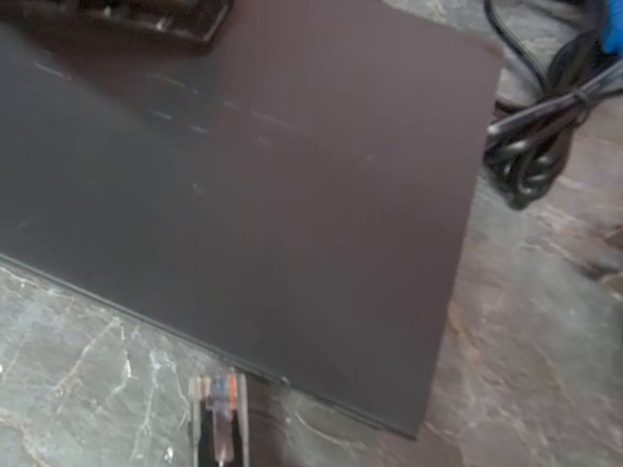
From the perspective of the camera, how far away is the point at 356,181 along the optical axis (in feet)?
0.401

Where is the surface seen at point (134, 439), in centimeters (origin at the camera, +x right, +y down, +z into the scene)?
(-4.3, 4.7, 10.5)

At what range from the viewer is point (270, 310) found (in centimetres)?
10.4

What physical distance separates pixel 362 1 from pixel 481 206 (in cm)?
6.5

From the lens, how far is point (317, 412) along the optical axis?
11.9cm

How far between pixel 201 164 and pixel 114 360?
5.1 cm

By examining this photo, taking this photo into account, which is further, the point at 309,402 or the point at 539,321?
the point at 539,321

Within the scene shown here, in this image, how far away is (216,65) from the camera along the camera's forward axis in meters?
0.126

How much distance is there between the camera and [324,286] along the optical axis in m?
0.110

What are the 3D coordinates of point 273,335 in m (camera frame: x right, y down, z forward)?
(-0.009, 0.021, 0.102)

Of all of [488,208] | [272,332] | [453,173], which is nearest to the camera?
[272,332]

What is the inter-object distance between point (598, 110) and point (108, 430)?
177mm

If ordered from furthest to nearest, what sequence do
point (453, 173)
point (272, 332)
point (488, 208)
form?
1. point (488, 208)
2. point (453, 173)
3. point (272, 332)

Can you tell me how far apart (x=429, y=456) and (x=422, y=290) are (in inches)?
1.60

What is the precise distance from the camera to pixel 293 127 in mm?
125

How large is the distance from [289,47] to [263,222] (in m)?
0.050

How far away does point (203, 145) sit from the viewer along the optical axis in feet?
0.379

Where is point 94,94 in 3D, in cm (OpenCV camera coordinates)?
(-5.6, -3.4, 11.5)

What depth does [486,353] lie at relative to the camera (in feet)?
0.448

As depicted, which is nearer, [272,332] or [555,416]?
[272,332]

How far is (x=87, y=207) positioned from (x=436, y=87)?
0.094 meters

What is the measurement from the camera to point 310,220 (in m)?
0.116

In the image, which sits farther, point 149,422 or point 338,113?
point 338,113
